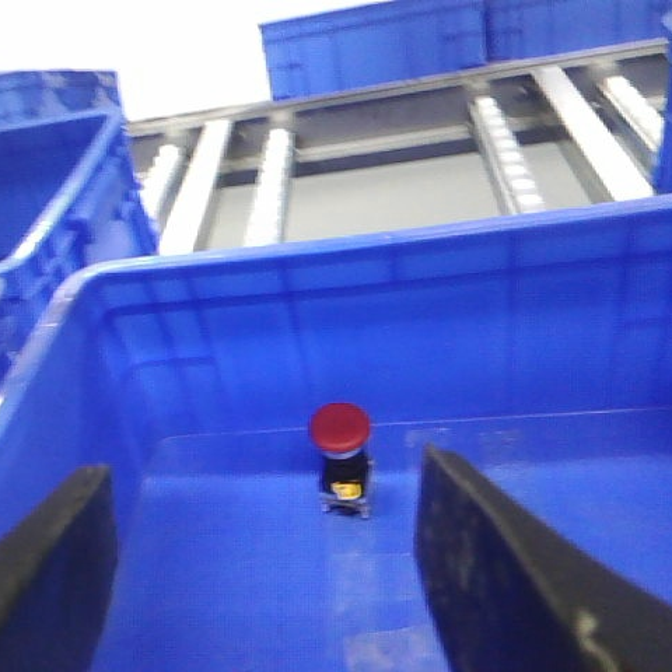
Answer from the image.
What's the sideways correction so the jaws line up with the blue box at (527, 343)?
Right by 17.6 cm.
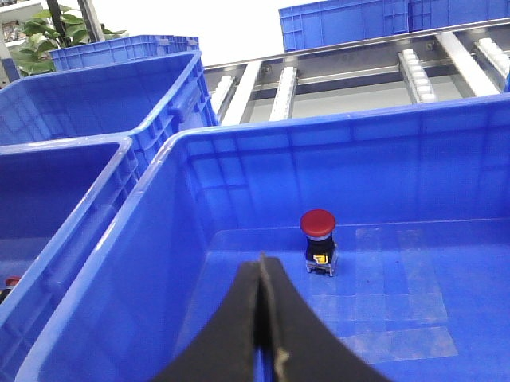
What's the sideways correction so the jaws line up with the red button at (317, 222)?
Right by 6.6 cm.
